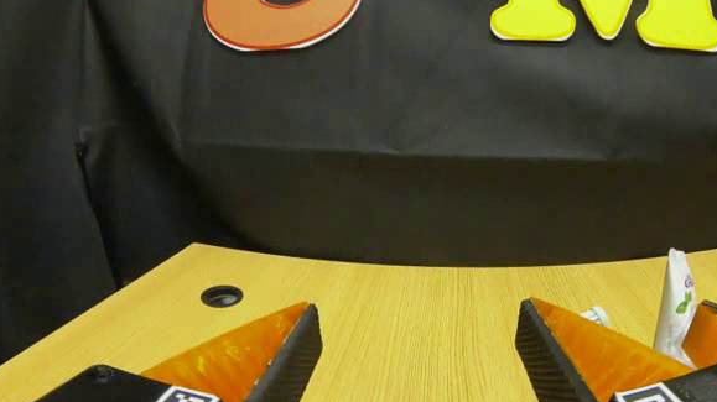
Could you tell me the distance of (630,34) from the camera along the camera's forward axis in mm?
366

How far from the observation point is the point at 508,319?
14.75 inches

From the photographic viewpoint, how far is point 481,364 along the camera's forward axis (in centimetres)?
31.0

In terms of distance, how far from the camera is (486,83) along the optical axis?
44.1cm

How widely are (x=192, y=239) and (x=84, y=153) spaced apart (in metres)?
0.26

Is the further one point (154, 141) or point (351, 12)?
point (154, 141)

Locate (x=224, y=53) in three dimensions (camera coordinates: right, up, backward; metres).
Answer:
(-0.197, 0.226, -0.502)

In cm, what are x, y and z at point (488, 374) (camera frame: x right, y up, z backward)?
(10.2, -17.2, -29.6)

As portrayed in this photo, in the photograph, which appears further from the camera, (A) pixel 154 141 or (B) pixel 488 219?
(A) pixel 154 141

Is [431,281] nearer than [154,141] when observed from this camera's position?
Yes

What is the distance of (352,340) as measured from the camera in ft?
1.17

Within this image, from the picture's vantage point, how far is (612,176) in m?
0.43

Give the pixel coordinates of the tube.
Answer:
(673, 298)

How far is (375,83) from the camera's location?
1.546 feet

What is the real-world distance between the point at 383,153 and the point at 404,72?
11.9 cm

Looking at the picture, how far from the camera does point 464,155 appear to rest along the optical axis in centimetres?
46.5

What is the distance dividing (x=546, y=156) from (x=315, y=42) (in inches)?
13.39

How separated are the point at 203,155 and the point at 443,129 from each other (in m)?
0.34
